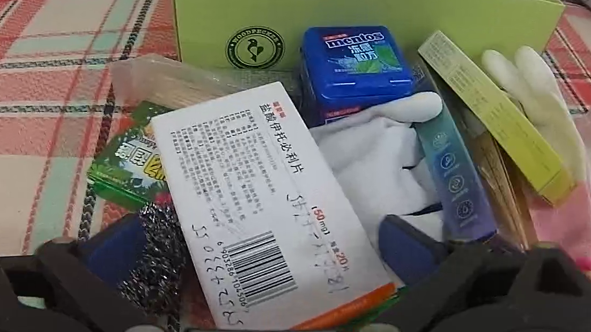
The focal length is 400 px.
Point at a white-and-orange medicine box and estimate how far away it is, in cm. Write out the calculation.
Position in the image: (262, 194)
Opposite edges: (186, 240), (341, 188)
Size in the image = √((341 - 186)² + (240 - 188)²) = 163 px
Physical size ≈ 6.4 cm
Distance from the camera = focal length · physical size / size in the image = 400 · 6.4 / 163 = 15.7 cm
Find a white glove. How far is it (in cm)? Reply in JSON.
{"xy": [380, 157], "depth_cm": 18.1}
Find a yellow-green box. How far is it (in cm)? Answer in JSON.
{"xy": [498, 114], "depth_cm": 18.2}
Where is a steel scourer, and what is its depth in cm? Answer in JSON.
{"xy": [155, 258], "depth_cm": 14.9}
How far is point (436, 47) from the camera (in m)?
0.223
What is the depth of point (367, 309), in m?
0.127
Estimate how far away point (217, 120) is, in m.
0.176
